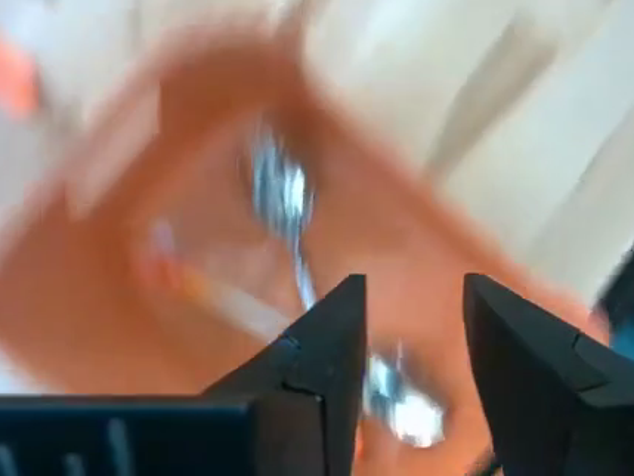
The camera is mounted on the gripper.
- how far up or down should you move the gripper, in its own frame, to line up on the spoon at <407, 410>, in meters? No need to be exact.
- It's 0.12m down.
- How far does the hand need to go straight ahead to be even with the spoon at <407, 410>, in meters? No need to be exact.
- About 0.10m along the axis.
